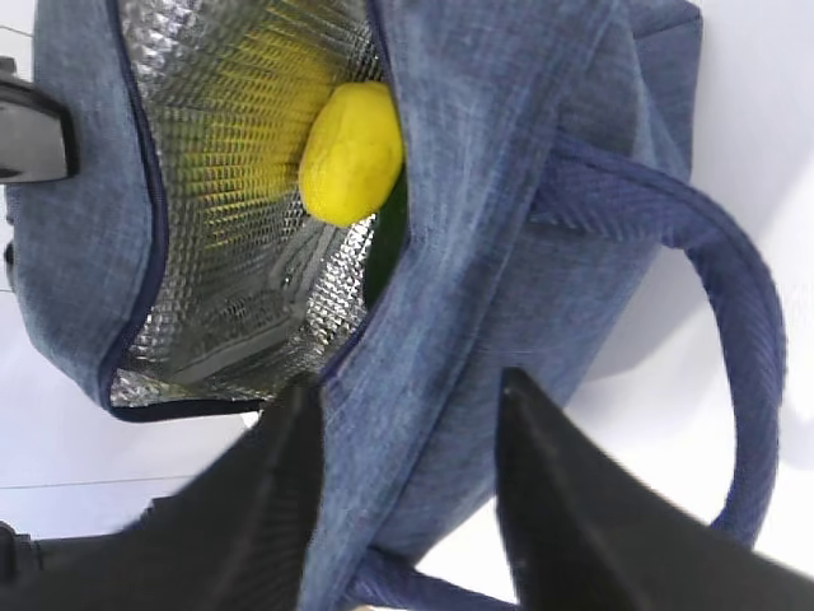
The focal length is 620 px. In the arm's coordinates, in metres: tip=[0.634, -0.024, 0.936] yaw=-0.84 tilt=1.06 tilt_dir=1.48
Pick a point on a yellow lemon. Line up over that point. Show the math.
Yellow lemon: at (351, 153)
Spot straight below the gripper: (747, 427)
Error right in the picture ~ -0.117 m
Error up in the picture ~ 0.123 m
Picture right, in the arm's axes = (cos(yaw), sin(yaw)) = (cos(-0.84), sin(-0.84)) = (0.667, -0.745)
Picture up, in the arm's axes = (-sin(yaw), cos(yaw)) = (0.745, 0.667)
Move = error right * picture right + error up * picture up = -0.117 * (0.667, -0.745) + 0.123 * (0.745, 0.667) = (0.014, 0.169) m
New position = tip + move = (0.634, -0.024) + (0.014, 0.169) = (0.648, 0.145) m
Length of the move = sqrt(0.014**2 + 0.169**2) = 0.170 m
Lined up already (within 0.02 m)? 0.170 >= 0.02, so no
